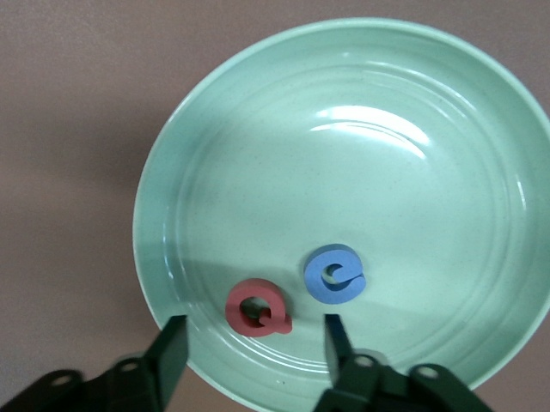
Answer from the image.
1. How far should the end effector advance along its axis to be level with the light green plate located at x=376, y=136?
6 mm in the pointing direction.
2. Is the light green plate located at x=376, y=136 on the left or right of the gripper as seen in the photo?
Looks like right.
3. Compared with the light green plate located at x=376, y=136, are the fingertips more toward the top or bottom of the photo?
The fingertips are nearer the bottom of the photo than the light green plate located at x=376, y=136.
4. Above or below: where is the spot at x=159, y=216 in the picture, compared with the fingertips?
In the picture, the spot at x=159, y=216 is above the fingertips.
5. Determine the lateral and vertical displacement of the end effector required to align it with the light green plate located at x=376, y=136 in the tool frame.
Go 59 mm to the right and 94 mm up.
